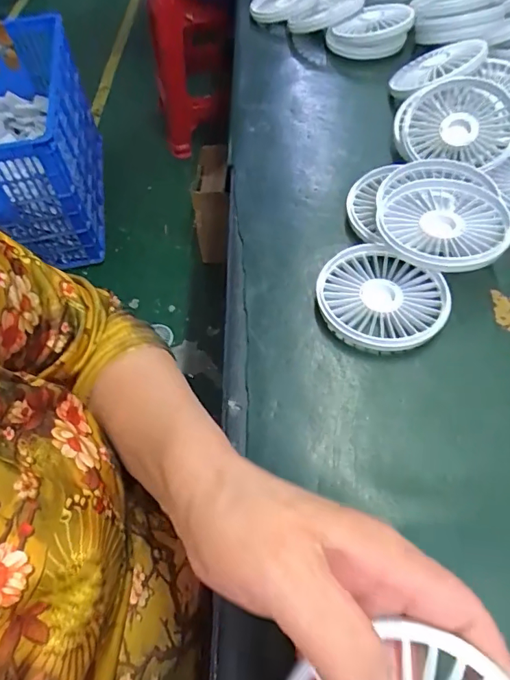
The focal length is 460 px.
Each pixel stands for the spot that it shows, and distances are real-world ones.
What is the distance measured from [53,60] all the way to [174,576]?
1.312 metres

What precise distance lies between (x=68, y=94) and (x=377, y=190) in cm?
110.2

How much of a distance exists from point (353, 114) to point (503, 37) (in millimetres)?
216

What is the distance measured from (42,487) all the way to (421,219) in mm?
295

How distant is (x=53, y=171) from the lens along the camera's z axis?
3.482ft

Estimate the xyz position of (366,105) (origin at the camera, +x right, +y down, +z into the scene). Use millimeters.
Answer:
(111, -234, 463)

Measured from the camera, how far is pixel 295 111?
1.534 ft

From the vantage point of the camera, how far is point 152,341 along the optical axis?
304 millimetres

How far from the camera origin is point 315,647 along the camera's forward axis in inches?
5.44

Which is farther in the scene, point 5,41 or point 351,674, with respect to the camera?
point 5,41

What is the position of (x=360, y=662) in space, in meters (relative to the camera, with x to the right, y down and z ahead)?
(0.031, 0.094, 0.135)

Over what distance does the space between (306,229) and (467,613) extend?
0.288m

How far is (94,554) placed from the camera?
0.700ft

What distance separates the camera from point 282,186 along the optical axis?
40.5 centimetres

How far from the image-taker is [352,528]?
0.164 m

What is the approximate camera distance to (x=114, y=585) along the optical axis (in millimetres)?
234

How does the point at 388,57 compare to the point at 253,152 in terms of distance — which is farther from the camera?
the point at 388,57

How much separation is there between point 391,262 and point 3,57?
134.9cm

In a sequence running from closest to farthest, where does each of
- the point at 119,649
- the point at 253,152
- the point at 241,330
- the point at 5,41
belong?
the point at 119,649, the point at 241,330, the point at 253,152, the point at 5,41

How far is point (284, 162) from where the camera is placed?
16.91 inches

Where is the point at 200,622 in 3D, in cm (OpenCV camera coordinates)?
(-3.5, 18.2, 29.9)

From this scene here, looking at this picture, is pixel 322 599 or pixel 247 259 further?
pixel 247 259

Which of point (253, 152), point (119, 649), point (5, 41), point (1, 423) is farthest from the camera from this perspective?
point (5, 41)
